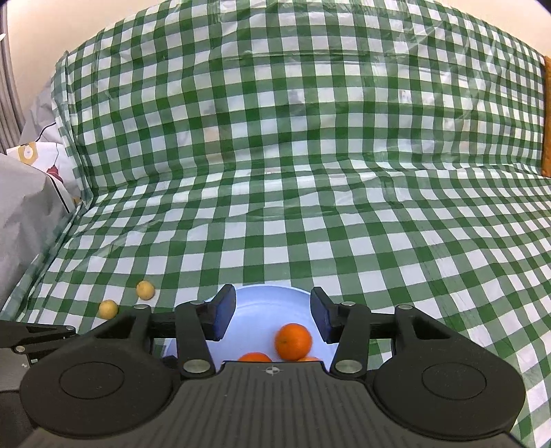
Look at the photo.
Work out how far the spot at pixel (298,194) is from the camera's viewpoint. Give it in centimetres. 45.2 centimetres
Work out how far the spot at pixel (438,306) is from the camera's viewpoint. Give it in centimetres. 26.5 centimetres
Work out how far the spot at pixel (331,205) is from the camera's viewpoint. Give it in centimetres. 42.7 centimetres
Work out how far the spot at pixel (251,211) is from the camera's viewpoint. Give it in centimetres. 43.4 centimetres
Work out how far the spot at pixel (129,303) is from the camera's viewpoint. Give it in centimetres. 31.4 centimetres
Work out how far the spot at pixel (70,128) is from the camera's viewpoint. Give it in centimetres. 43.0 centimetres
